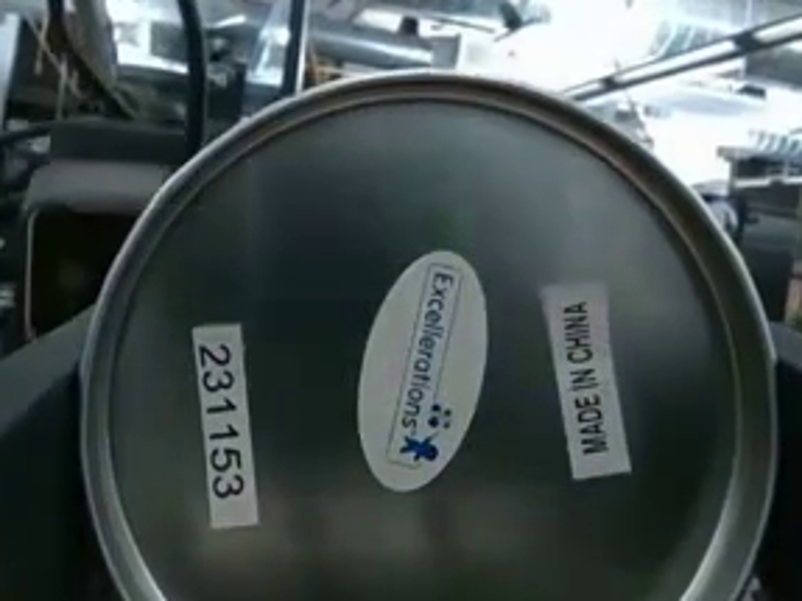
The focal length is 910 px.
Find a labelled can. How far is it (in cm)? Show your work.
Position in the image: (431, 361)
Edge pixels: (82, 375), (772, 375)
Size in pixels = 772 - 82 = 690 px
Physical size: about 6.7 cm
Distance = focal length * physical size / size in pixels = 910 * 6.7 / 690 = 8.8 cm
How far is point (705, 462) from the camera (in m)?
0.088
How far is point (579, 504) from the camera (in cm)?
8.8
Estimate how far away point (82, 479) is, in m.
0.086
